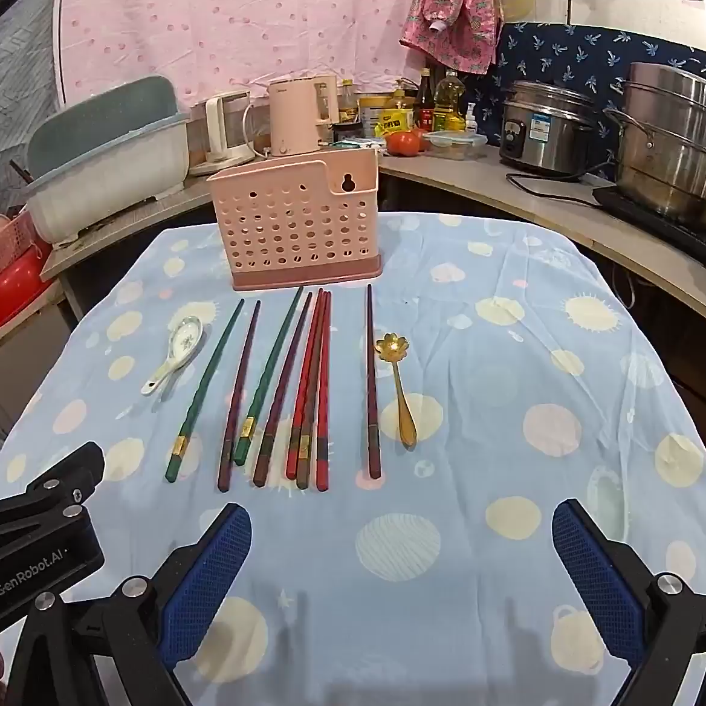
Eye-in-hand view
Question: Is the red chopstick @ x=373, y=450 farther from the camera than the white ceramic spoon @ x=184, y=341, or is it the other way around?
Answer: The white ceramic spoon is deeper.

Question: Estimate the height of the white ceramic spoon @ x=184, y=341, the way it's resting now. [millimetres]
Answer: I'd say 18 millimetres.

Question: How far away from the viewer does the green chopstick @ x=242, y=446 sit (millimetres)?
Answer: I'd say 250 millimetres.

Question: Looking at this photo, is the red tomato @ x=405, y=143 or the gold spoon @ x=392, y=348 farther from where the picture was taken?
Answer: The red tomato is more distant.

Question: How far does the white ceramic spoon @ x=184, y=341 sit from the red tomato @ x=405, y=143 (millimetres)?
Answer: It comes to 823 millimetres.

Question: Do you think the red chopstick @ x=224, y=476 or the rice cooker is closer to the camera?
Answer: The nearer one is the red chopstick.

